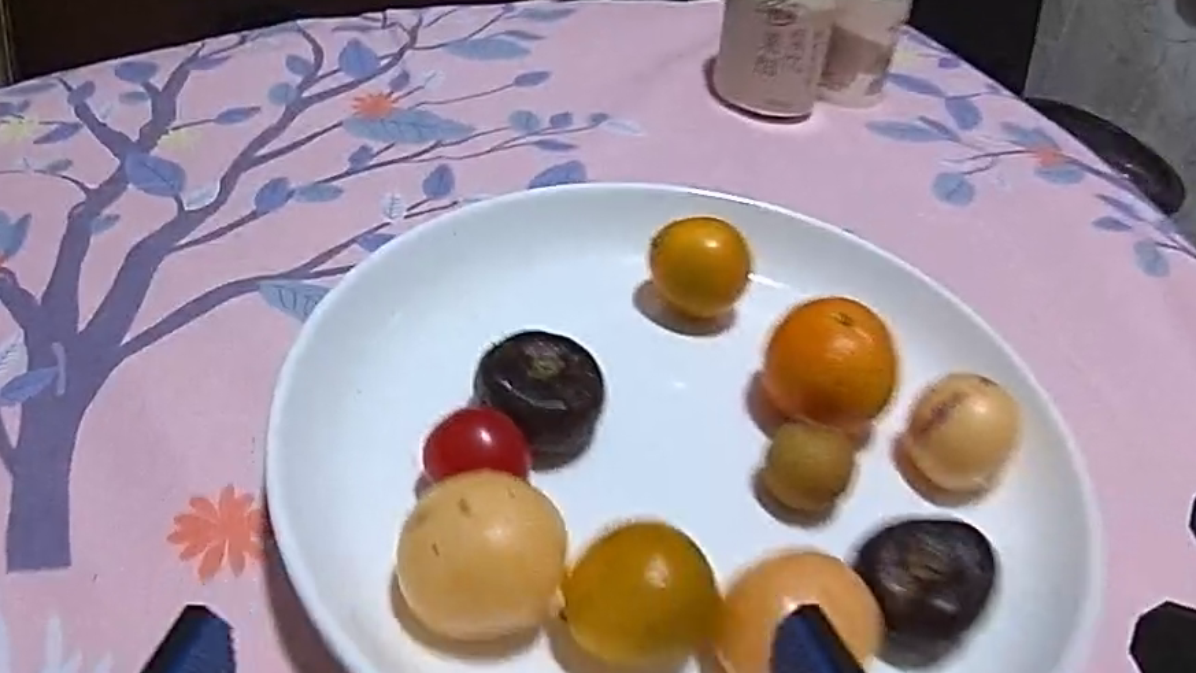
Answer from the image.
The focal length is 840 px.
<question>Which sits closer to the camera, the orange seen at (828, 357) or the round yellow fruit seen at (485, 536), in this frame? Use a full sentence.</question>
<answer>Of the orange seen at (828, 357) and the round yellow fruit seen at (485, 536), the lower depth value goes to the round yellow fruit.</answer>
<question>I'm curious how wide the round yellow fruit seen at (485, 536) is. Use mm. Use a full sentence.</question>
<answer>The round yellow fruit seen at (485, 536) is approximately 41 millimetres in width.</answer>
